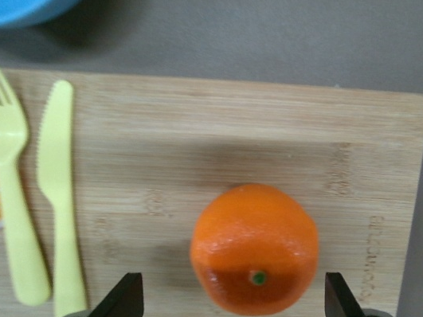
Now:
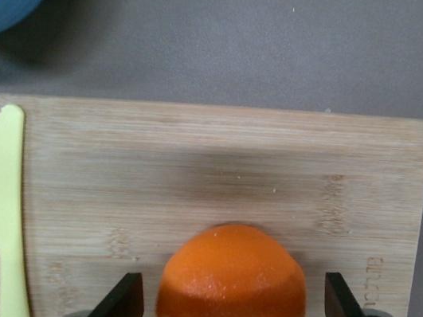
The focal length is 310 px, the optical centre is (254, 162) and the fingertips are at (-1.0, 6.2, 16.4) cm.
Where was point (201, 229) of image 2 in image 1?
[226, 190]
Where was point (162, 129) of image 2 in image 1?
[192, 102]
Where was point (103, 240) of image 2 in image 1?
[140, 200]
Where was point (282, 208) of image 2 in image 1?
[296, 171]
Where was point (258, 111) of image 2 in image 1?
[276, 86]
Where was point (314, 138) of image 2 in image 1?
[325, 110]
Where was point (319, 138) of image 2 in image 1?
[329, 109]
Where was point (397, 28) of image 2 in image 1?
[400, 11]
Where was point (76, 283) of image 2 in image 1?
[118, 236]
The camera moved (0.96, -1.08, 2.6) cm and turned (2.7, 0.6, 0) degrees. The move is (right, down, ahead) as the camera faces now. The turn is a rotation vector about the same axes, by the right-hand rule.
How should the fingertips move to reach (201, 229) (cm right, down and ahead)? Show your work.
In image 1: (226, 190)
Lens distortion: small
Without the rotation = (226, 190) rotated by (-2.7, -0.6, 0) degrees = (223, 205)
Parallax in y = 205 - 229 = -24 px
Pixels from centre = 205 - 162 = 43 px
Depth = (focal length * move down - pixels from centre * move ahead) / parallax = (310 * (-1.08) - 43 * 2.6) / (-24) = (-334.8 - 111.8) / (-24) = -446.6 / (-24) = 18.6 cm
Right of the camera = (x - centre x) * depth / focal length = (201 - 254) * 18.6 / 310 = -3.2 cm
Down from the camera = (y - centre y) * depth / focal length = (229 - 162) * 18.6 / 310 = 4.0 cm
Offset = (right, down, depth) - fingertips = (-3.2, 4.0, 18.6) - (-1.0, 6.2, 16.4) = (-2.2, -2.2, 2.2) cm
Between the fingers? no
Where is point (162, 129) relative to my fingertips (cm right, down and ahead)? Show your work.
In image 1: (192, 102)
Lens distortion: small
Without the rotation = (192, 102) rotated by (-2.7, -0.6, 0) degrees = (189, 117)
Parallax in x = 189 - 162 = 27 px
Pixels from centre = 189 - 254 = -65 px
Depth = (focal length * move right - pixels from centre * move ahead) / parallax = (310 * 0.96 - (-65) * 2.6) / 27 = (297.6 - (-169)) / 27 = 466.6 / 27 = 17.3 cm
Right of the camera = (x - centre x) * depth / focal length = (162 - 254) * 17.3 / 310 = -5.1 cm
Down from the camera = (y - centre y) * depth / focal length = (129 - 162) * 17.3 / 310 = -1.8 cm
Offset = (right, down, depth) - fingertips = (-5.1, -1.8, 17.3) - (-1.0, 6.2, 16.4) = (-4.1, -8.0, 0.9) cm
Between the fingers? no
